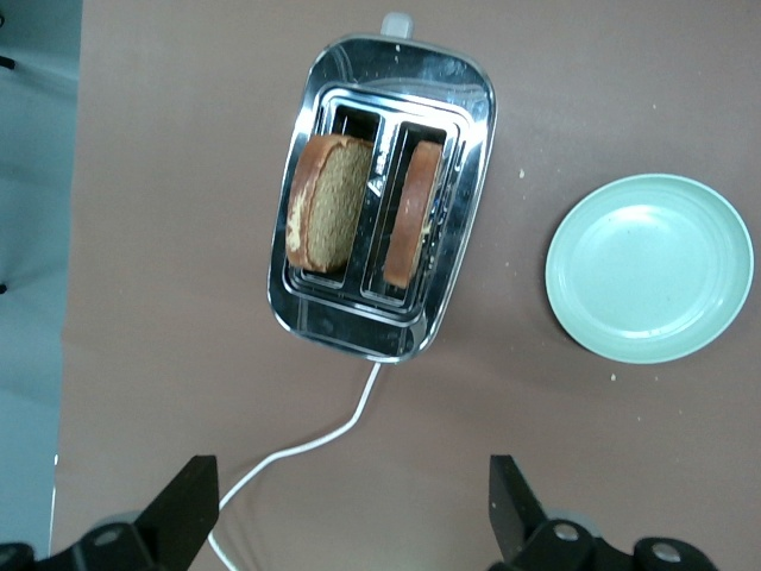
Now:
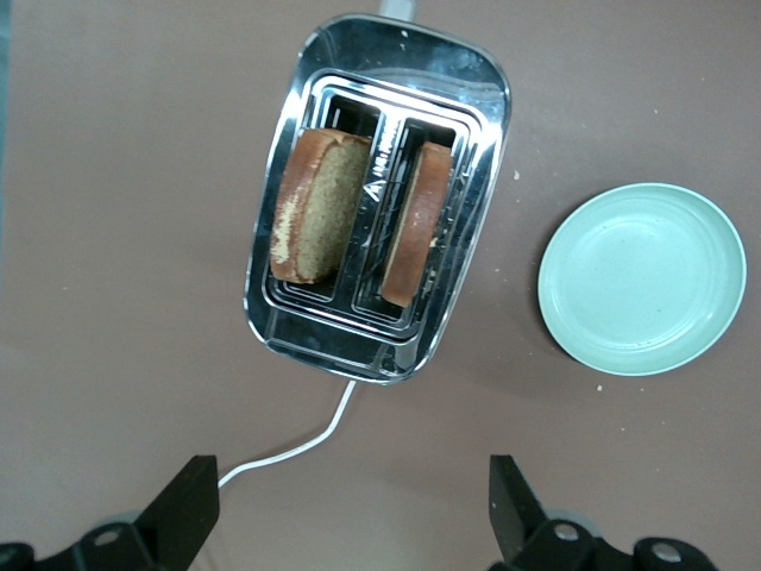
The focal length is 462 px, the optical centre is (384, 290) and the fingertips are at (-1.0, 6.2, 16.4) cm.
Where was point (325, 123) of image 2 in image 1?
[332, 129]
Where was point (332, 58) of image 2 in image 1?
[336, 73]
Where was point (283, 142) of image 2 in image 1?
[297, 148]
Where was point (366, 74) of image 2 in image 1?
[366, 85]
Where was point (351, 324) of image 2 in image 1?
[360, 307]
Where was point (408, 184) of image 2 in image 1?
[404, 179]
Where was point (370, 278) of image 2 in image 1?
[377, 267]
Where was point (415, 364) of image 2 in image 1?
[419, 344]
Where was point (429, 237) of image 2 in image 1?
[419, 222]
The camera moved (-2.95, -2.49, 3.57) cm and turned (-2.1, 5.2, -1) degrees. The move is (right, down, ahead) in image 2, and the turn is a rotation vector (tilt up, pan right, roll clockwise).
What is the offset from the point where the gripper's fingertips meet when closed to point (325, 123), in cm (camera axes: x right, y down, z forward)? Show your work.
Same point in image 1: (332, 129)
Lens distortion: small
Without the rotation = (332, 129) rotated by (2.1, -5.2, 1) degrees = (291, 106)
Parallax in x = 291 - 325 = -34 px
Pixels from centre = 291 - 384 = -93 px
Depth = (focal length * move right - pixels from centre * move ahead) / parallax = (462 * (-2.95) - (-93) * 3.57) / (-34) = (-1362.9 - (-332.01)) / (-34) = -1030.89 / (-34) = 30.3 cm
Right of the camera = (x - centre x) * depth / focal length = (325 - 384) * 30.3 / 462 = -3.9 cm
Down from the camera = (y - centre y) * depth / focal length = (123 - 290) * 30.3 / 462 = -11.0 cm
Offset = (right, down, depth) - fingertips = (-3.9, -11.0, 30.3) - (-1.0, 6.2, 16.4) = (-2.9, -17.2, 13.9) cm
If I closed now, would that point be between the fingertips? no
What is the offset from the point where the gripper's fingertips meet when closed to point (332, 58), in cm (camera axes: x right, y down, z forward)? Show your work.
Same point in image 1: (336, 73)
Lens distortion: small
Without the rotation = (336, 73) rotated by (2.1, -5.2, 1) degrees = (296, 48)
Parallax in x = 296 - 332 = -36 px
Pixels from centre = 296 - 384 = -88 px
Depth = (focal length * move right - pixels from centre * move ahead) / parallax = (462 * (-2.95) - (-88) * 3.57) / (-36) = (-1362.9 - (-314.16)) / (-36) = -1048.74 / (-36) = 29.1 cm
Right of the camera = (x - centre x) * depth / focal length = (332 - 384) * 29.1 / 462 = -3.3 cm
Down from the camera = (y - centre y) * depth / focal length = (58 - 290) * 29.1 / 462 = -14.6 cm
Offset = (right, down, depth) - fingertips = (-3.3, -14.6, 29.1) - (-1.0, 6.2, 16.4) = (-2.3, -20.8, 12.7) cm
If I closed now, would that point be between the fingertips? no
